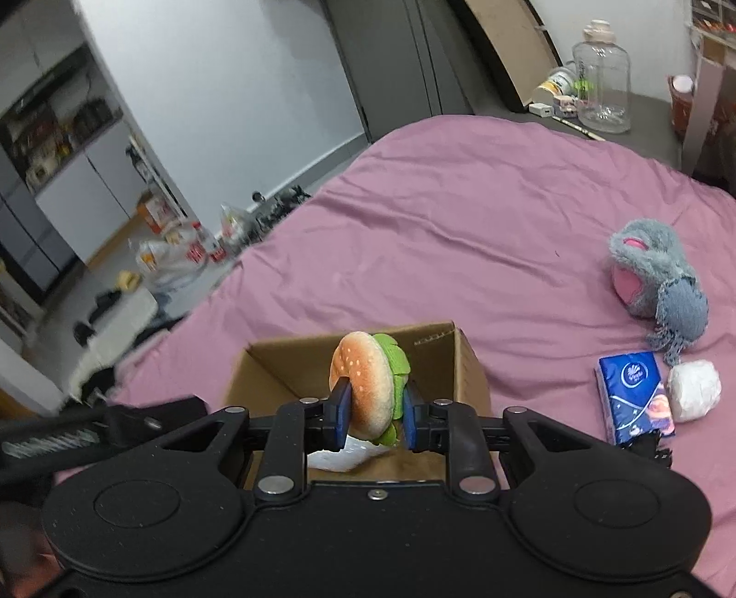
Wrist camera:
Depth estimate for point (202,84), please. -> Its depth is about 96.1 centimetres.
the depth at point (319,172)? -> Close to 150.0 centimetres.
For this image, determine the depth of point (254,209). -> 132.0 centimetres.
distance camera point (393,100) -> 130.7 centimetres.
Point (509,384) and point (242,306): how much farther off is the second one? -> My estimate is 15.6 centimetres.
